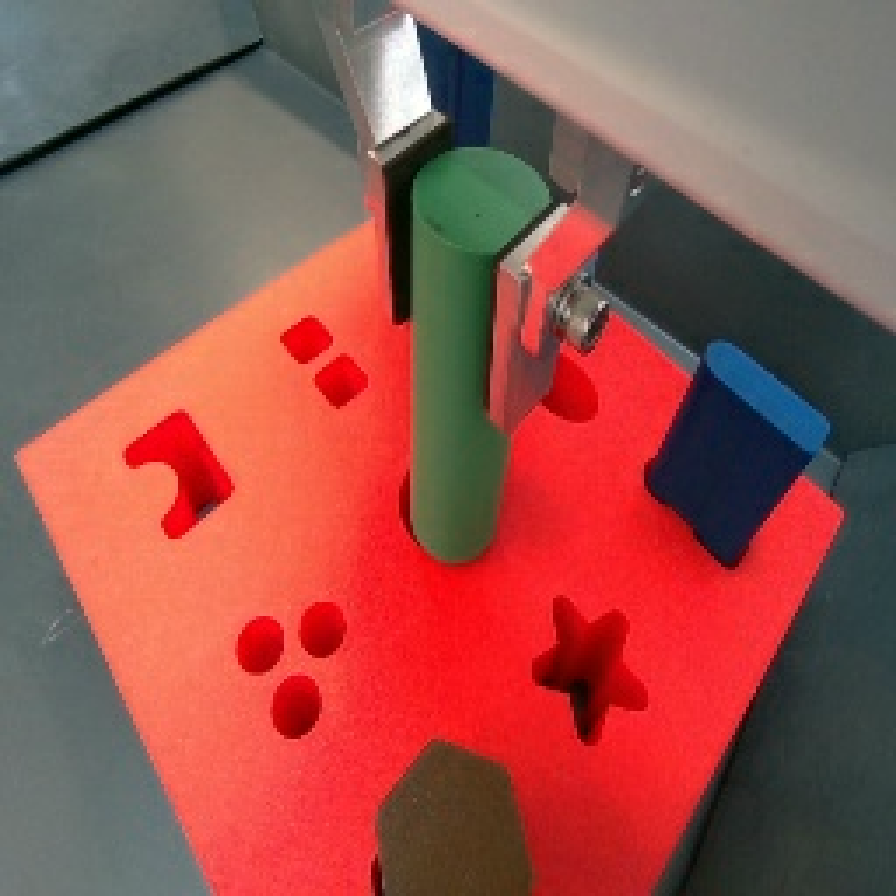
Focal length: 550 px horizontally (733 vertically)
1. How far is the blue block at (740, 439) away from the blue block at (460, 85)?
136 millimeters
